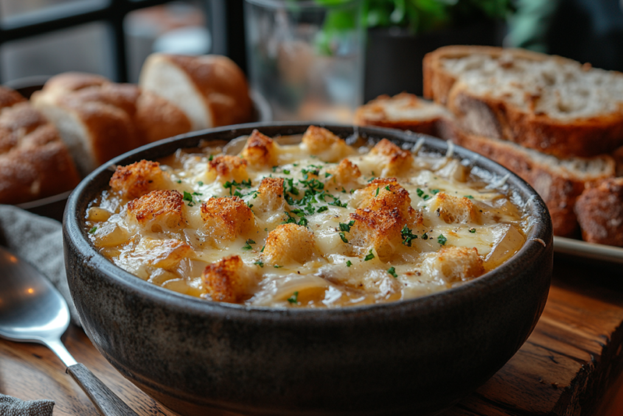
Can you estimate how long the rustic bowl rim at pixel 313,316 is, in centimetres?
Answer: 15.0 cm.
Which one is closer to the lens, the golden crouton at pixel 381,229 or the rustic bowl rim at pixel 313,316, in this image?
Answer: The rustic bowl rim.
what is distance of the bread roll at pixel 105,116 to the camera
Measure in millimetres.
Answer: 481 mm.
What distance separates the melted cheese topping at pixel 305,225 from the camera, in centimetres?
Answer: 30.9 cm.
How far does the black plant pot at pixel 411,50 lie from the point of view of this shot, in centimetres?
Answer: 58.7 cm.
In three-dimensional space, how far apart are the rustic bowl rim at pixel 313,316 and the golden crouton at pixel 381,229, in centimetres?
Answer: 5.2 cm.
